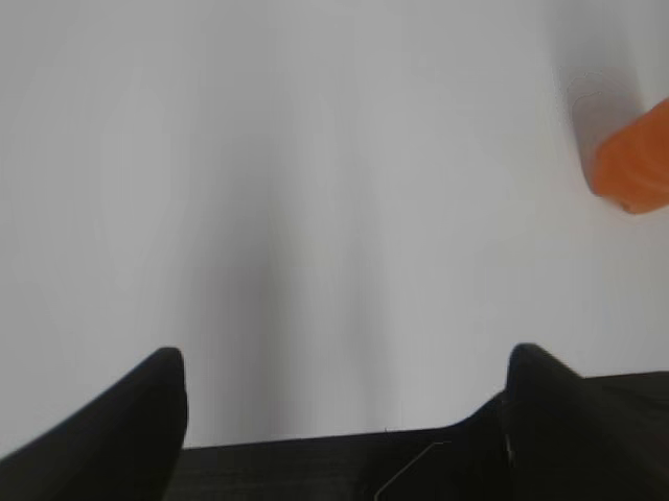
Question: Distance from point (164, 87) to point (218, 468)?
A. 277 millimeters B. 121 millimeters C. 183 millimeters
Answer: A

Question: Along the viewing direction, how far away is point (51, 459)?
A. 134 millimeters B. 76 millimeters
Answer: B

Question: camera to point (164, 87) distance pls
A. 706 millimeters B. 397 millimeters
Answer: B

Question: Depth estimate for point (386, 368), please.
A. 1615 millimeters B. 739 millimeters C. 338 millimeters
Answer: C

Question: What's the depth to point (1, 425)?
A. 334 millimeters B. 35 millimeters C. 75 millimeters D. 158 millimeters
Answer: A

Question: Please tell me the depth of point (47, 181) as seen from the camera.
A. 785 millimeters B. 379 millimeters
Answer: B

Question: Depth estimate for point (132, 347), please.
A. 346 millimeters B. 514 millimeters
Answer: A

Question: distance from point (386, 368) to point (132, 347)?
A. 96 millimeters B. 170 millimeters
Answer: B

